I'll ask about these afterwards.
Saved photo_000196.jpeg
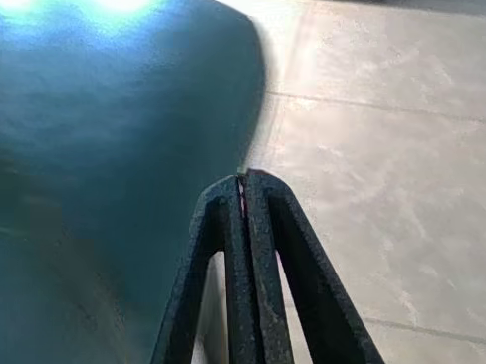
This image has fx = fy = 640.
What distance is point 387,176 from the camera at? 1.29 meters.
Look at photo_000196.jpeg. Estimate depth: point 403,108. 1.47 meters.
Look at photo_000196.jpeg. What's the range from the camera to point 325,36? 1.73 meters.
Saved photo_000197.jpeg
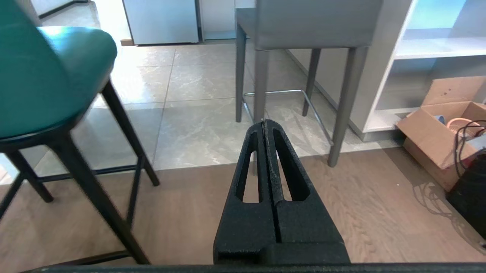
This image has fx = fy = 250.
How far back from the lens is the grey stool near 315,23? 0.72 meters.
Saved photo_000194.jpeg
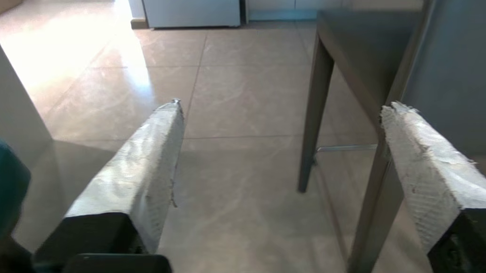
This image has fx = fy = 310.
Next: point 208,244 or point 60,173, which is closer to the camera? Point 208,244.
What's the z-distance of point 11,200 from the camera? 0.29 meters.
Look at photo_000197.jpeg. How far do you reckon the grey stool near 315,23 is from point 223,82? 1.13 meters.
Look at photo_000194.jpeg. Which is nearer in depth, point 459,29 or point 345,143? Point 459,29.
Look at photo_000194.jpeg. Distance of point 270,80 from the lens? 1.54 meters.
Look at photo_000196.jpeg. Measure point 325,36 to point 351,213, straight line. 0.69 meters.
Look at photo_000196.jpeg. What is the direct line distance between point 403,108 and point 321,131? 0.21 meters.
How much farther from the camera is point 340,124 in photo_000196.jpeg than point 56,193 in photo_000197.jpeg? 0.45 meters.
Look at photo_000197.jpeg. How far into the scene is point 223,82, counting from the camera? 1.79 meters.
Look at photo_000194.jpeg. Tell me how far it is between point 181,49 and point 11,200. 1.66 meters.
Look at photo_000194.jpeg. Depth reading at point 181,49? 1.84 meters.
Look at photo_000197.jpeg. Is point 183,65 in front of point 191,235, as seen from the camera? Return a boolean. False
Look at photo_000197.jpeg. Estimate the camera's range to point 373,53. 1.02 meters.
